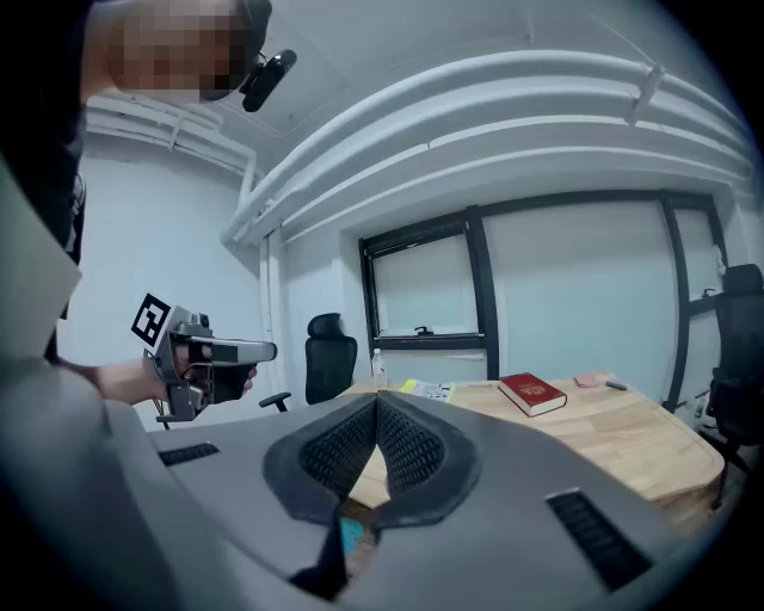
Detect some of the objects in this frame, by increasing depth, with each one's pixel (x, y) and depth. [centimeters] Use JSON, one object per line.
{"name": "yellow printed paper", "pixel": [439, 392], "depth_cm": 78.2}
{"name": "clear plastic bottle", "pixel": [379, 365], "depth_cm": 91.1}
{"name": "black office chair", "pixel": [331, 355], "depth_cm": 124.3}

